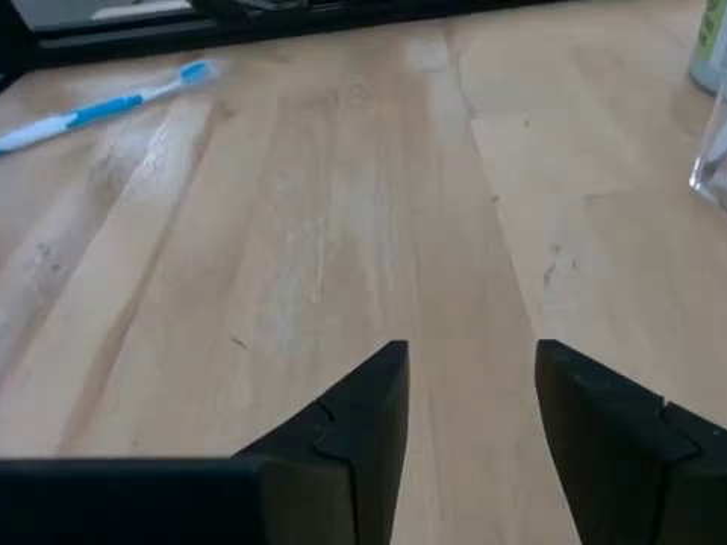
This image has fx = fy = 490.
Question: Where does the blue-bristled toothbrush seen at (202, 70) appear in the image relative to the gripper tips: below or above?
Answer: The blue-bristled toothbrush seen at (202, 70) appears above the gripper tips in the image.

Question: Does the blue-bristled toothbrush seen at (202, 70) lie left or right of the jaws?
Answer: Left, no doubt.

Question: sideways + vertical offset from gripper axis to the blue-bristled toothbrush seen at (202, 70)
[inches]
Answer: It's 8.4 in left and 2.9 in up in the gripper's frame.

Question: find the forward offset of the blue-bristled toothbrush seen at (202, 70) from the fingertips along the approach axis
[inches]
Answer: About 15.1 in along the axis.

